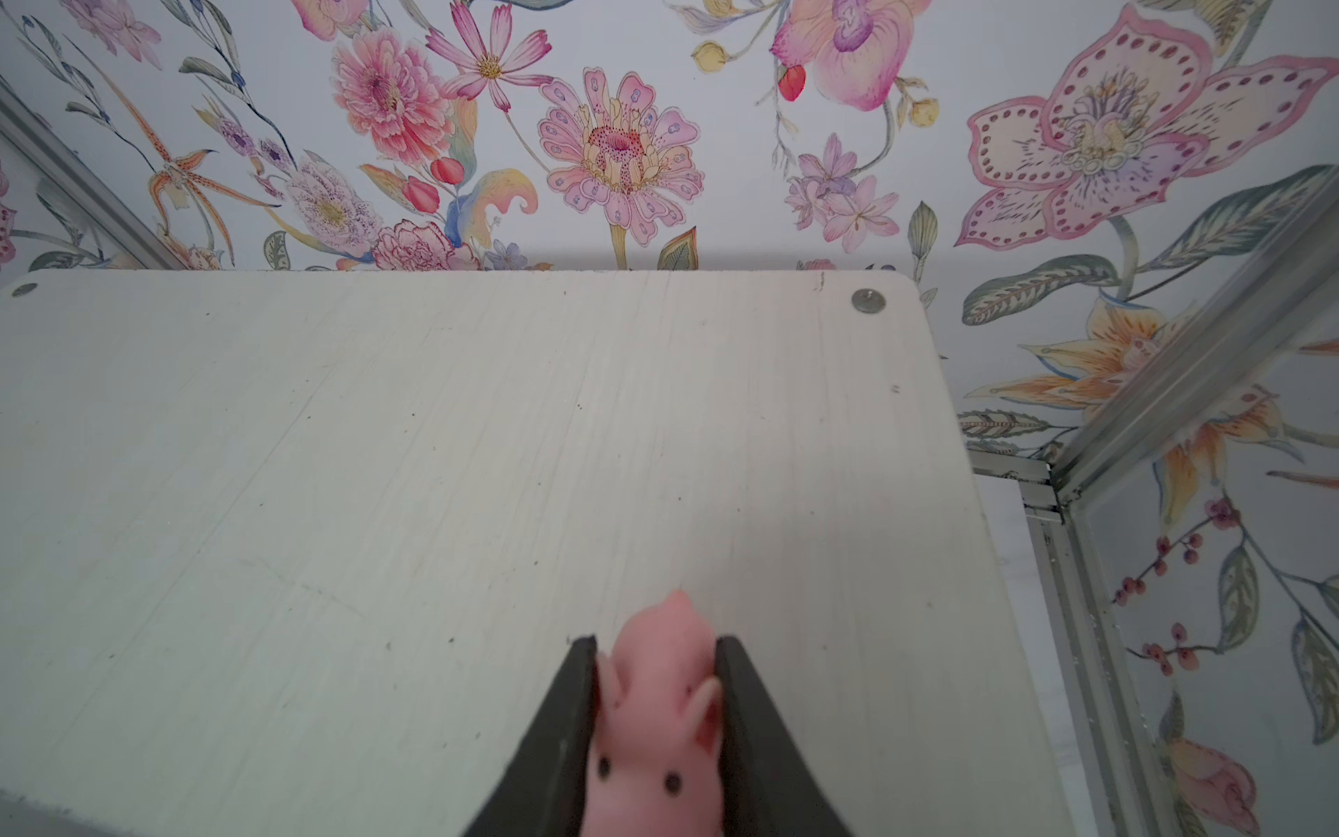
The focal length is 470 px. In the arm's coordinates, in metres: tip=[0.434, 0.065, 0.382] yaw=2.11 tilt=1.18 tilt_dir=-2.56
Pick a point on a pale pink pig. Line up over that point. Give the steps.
Pale pink pig: at (656, 724)
Going straight down, the gripper lands at: (647, 663)
Offset right in the picture: about 0.002 m
Offset up in the picture: about -0.012 m
Picture right, in the arm's axes = (cos(yaw), sin(yaw)) = (cos(2.11), sin(2.11)) = (-0.513, 0.858)
Picture up, in the arm's axes = (-sin(yaw), cos(yaw)) = (-0.858, -0.513)
Move = offset right * picture right + offset up * picture up = 0.002 * (-0.513, 0.858) + (-0.012) * (-0.858, -0.513) = (0.009, 0.008) m
Target = tip + move = (0.434, 0.065) + (0.009, 0.008) = (0.443, 0.073) m
Length of the move = sqrt(0.009^2 + 0.008^2) = 0.012 m
Already lined up (within 0.02 m)? 0.012 < 0.02, so yes
